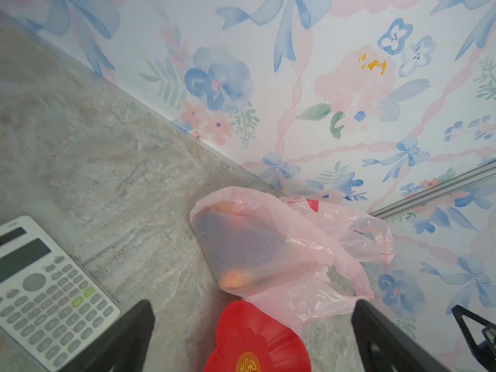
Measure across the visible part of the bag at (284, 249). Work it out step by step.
Real size: about 17.9 cm
Endpoints: (247, 301), (306, 219)
Size in pixels = sqrt((306 - 247)^2 + (301 - 219)^2) = 101 px
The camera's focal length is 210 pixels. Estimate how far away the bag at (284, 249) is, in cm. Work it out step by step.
Distance from the camera = focal length * real size / size in pixels = 210 * 17.9 / 101 = 37.2 cm
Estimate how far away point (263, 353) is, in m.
0.423
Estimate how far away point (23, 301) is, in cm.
22.9
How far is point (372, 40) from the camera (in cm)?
42.6
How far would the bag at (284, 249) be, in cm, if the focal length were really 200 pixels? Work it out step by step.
Distance from the camera = focal length * real size / size in pixels = 200 * 17.9 / 101 = 35.4 cm
